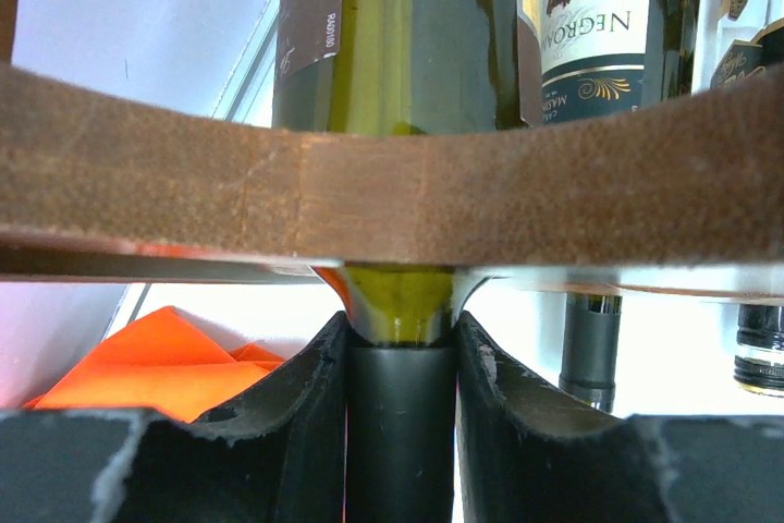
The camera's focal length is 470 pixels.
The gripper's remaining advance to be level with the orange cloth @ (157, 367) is 3.8 cm.
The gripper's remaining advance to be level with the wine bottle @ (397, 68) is 1.1 cm.
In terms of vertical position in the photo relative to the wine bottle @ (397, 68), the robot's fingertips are further down.
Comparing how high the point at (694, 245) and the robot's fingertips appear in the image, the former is higher.
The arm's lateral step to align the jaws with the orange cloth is 13.6 cm left.
